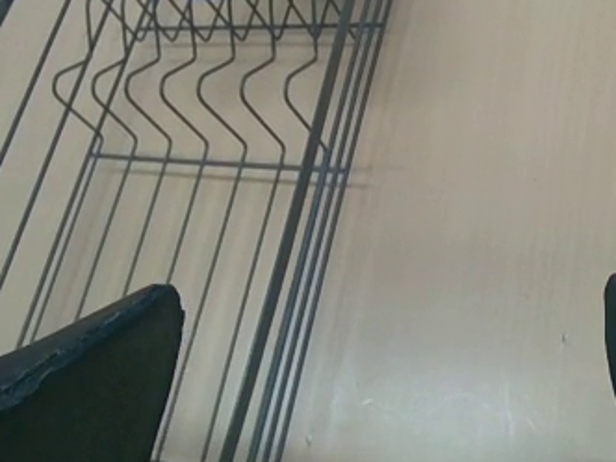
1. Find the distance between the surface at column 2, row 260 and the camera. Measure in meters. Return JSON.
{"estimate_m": 0.583}
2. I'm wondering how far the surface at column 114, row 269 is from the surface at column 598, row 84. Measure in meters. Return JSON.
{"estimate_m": 0.350}
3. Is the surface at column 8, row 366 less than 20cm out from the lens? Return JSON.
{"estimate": true}
